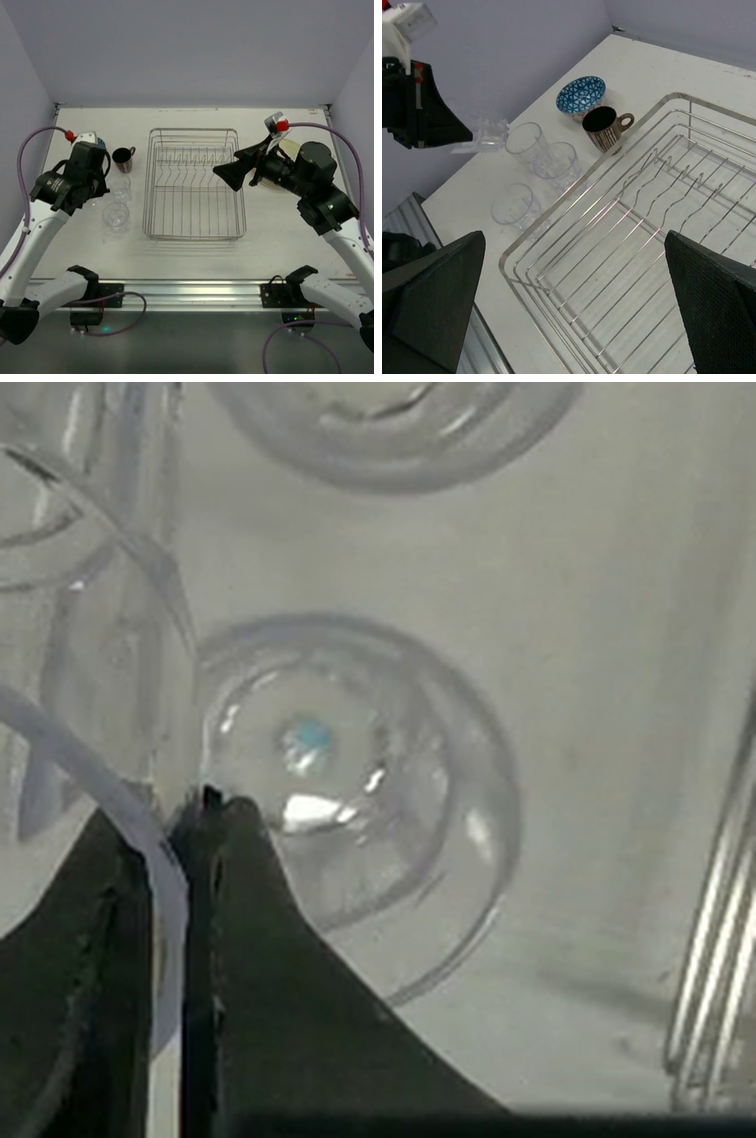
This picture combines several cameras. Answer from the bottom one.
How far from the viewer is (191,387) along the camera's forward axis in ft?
1.16

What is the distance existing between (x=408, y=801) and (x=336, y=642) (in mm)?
46

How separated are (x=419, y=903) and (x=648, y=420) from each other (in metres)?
0.14

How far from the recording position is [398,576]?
36.5 cm

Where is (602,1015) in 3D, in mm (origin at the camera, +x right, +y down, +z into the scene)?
(59, 68, 390)

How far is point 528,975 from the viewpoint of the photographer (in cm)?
38.6

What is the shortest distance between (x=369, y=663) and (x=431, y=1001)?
0.302ft

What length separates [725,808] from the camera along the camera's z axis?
382 mm

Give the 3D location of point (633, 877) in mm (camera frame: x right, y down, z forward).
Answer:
(67, 31, 384)

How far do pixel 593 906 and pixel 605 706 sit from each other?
5.3cm

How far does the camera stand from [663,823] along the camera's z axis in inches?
15.02

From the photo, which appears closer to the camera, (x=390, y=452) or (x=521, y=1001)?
(x=390, y=452)

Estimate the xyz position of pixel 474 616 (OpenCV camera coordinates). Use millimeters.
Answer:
(24, -37, 368)

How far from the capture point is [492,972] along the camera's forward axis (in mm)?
385

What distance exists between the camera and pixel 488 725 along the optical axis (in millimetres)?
373

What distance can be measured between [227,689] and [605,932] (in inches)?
4.69

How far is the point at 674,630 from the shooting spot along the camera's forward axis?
0.37 m

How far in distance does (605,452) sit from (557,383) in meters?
0.02

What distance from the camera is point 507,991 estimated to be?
0.39 m
